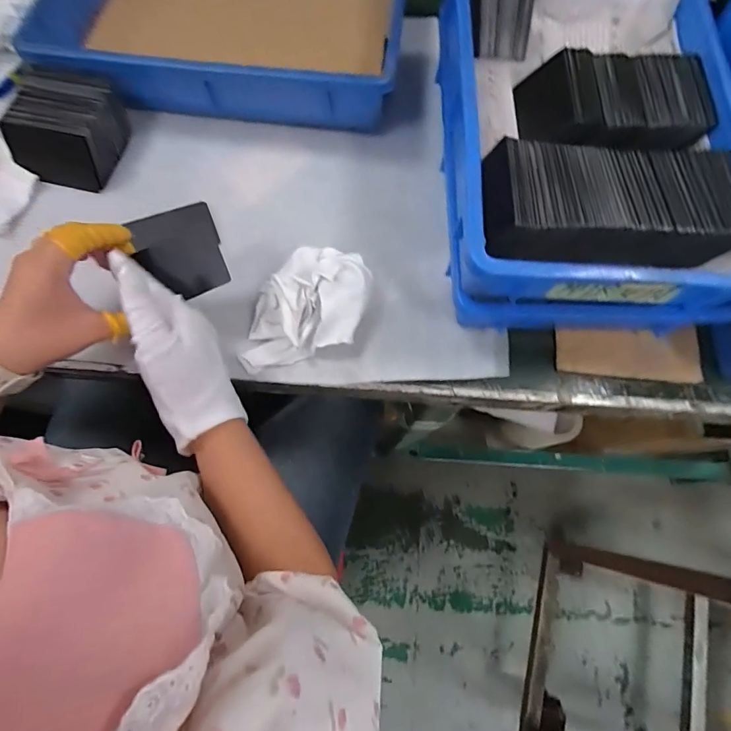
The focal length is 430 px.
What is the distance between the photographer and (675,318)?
36.4 cm

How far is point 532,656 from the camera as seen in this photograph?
909 millimetres

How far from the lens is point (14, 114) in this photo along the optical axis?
389 millimetres

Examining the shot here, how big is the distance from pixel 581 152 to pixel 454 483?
0.891 m

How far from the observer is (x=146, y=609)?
0.192 metres

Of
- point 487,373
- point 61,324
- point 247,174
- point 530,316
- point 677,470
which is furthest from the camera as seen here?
point 677,470

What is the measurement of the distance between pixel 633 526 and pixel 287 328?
1.124m

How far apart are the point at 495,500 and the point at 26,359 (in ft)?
3.379

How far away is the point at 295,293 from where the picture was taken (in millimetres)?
375

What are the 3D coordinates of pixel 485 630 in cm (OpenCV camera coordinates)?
(28.1, 61.9, 100.4)

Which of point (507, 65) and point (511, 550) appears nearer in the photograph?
point (507, 65)

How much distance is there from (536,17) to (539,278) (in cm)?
33.1

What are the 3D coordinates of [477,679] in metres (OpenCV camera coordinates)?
(0.255, 0.712, 0.973)

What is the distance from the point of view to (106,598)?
189 millimetres

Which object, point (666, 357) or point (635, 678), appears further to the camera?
point (635, 678)

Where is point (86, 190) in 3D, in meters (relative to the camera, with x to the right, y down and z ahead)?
(-0.278, -0.174, 0.429)

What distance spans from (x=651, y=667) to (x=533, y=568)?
33.9 cm

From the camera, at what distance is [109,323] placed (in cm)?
32.9

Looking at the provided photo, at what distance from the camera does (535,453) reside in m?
0.968

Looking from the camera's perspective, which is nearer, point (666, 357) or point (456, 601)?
point (666, 357)

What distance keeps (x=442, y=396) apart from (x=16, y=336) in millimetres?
336

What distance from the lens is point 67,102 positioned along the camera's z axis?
1.320 ft

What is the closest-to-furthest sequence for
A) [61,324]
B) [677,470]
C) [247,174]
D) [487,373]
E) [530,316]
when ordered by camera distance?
[61,324] < [530,316] < [487,373] < [247,174] < [677,470]
